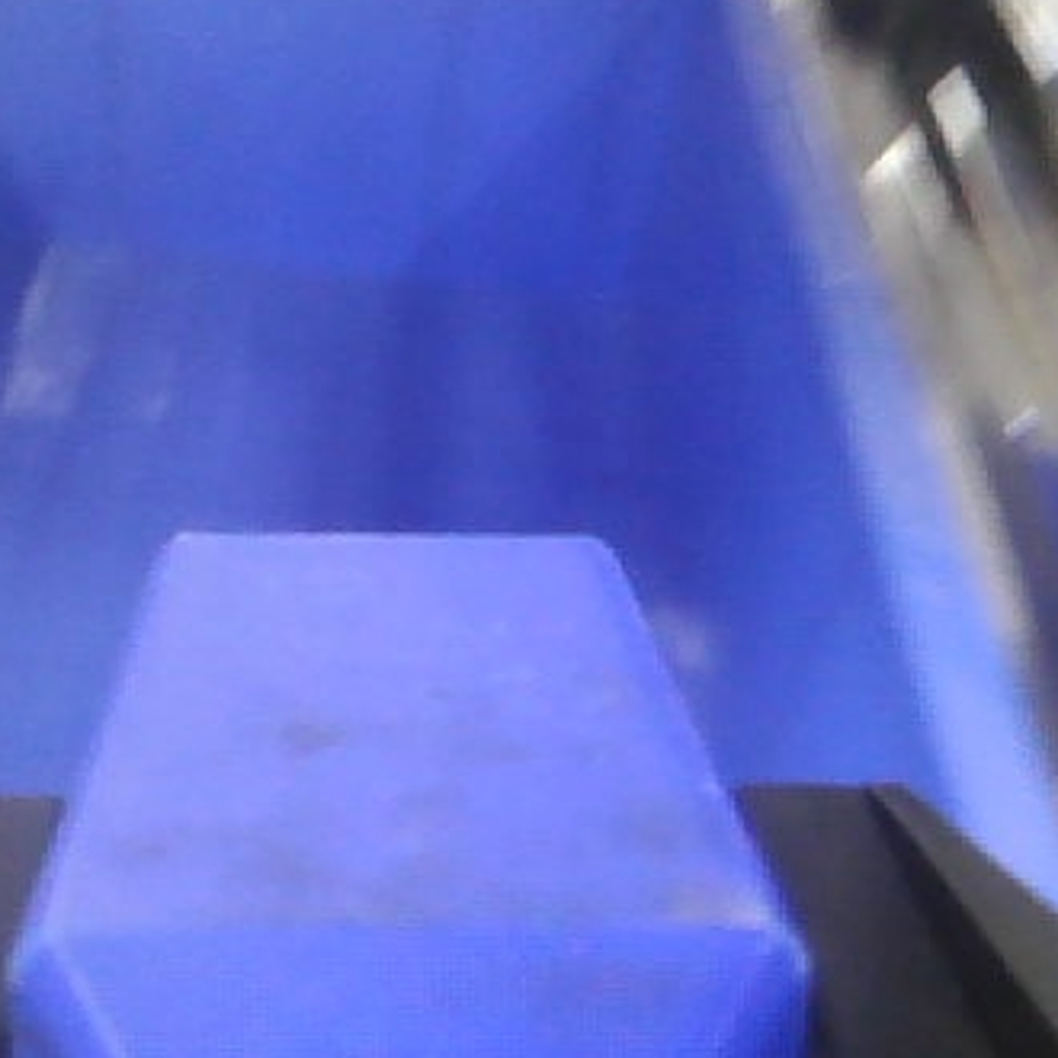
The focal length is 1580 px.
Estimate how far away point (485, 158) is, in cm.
65.6
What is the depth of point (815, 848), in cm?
10.1
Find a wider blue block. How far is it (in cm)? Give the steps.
Position in the image: (408, 969)
Opposite edges: (33, 912), (777, 912)
Size in pixels = 777 - 33 = 744 px
True size ≈ 3.7 cm
Depth = focal length · true size / size in pixels = 1580 · 3.7 / 744 = 7.9 cm
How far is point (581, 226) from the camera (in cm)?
67.2
